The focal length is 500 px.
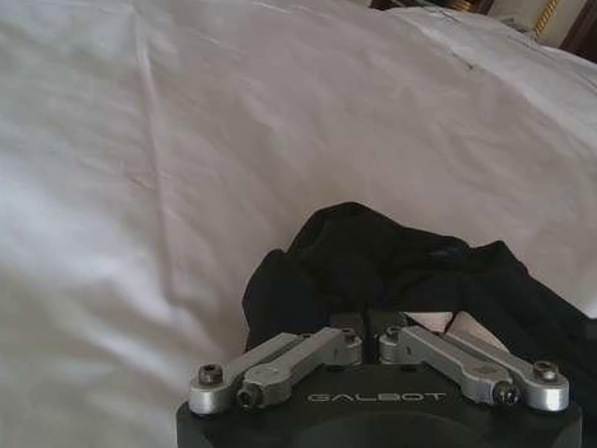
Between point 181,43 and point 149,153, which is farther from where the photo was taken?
point 181,43

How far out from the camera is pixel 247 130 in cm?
42.8

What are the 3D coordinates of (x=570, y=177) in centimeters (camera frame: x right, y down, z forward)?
(38.8, -6.6, 68.6)

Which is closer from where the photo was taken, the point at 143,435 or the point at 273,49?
the point at 143,435

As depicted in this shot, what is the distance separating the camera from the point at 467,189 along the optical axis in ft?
1.658

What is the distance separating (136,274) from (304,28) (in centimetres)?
67.1

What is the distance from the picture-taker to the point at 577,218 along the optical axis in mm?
569

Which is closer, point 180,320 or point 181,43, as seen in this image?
point 180,320

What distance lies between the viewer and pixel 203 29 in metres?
0.616

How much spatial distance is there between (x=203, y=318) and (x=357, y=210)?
4.88 inches

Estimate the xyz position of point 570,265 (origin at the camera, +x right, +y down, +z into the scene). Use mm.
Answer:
(260, 40, 461)

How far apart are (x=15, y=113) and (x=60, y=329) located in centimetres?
17.8

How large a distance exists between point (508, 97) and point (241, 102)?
28.29 inches

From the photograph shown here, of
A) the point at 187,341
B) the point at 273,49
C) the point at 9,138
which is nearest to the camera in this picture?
the point at 187,341

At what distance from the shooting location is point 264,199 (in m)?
0.351

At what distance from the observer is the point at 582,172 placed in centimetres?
73.7

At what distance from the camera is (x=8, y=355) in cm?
19.9

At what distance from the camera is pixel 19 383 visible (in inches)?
7.47

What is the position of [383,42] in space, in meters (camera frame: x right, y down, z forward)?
(0.166, -0.353, 0.954)

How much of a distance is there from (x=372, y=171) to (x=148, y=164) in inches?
8.24

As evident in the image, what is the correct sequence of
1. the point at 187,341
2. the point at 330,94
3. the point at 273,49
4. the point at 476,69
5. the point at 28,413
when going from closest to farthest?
the point at 28,413 < the point at 187,341 < the point at 330,94 < the point at 273,49 < the point at 476,69

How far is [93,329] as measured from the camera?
22.1 centimetres

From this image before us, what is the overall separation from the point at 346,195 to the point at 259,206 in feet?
0.304
